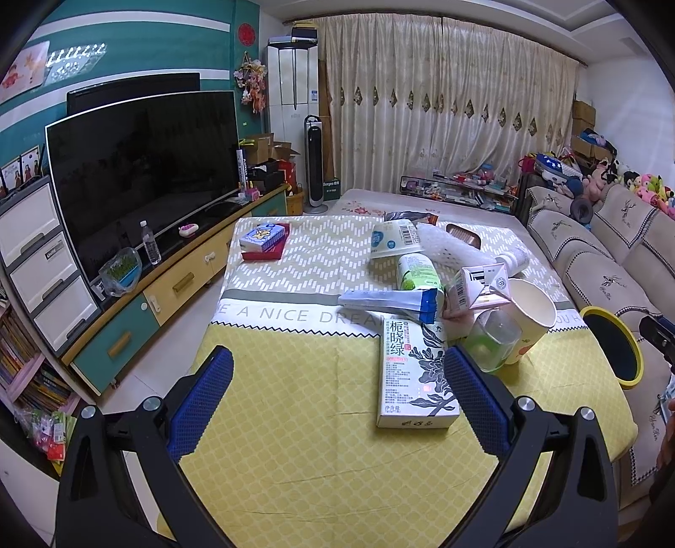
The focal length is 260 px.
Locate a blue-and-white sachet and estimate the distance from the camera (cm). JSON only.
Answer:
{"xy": [390, 300], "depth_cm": 29.7}

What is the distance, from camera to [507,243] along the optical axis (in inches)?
19.11

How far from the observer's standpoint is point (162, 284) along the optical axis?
1122mm

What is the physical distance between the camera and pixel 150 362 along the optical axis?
3.394 feet

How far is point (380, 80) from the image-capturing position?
7.109 feet

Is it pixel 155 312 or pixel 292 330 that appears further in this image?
pixel 155 312

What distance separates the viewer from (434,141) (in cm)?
247.7

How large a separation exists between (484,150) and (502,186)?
0.458 metres

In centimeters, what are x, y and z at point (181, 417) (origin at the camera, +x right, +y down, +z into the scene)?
(-4.8, 4.4, 6.1)

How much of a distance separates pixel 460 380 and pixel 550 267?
1944 mm

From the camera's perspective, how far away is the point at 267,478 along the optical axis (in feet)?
0.556

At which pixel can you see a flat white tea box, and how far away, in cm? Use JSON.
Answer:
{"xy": [416, 375], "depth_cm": 22.3}

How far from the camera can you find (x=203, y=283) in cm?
143.1

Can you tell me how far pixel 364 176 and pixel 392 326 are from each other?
288.1cm

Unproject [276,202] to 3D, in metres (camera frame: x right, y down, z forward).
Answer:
(-0.491, -0.630, 2.067)

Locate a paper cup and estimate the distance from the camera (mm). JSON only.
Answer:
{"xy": [530, 321], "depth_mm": 203}

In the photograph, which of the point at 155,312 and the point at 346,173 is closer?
the point at 155,312

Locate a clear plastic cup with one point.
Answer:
(492, 339)

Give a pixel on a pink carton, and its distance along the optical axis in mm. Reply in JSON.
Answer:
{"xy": [481, 291], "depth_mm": 210}

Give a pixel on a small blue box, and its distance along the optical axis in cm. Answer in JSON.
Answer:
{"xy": [264, 238], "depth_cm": 46.1}

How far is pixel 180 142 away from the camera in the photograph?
1291mm

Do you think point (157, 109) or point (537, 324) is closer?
point (537, 324)

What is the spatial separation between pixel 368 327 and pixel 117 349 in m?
1.206
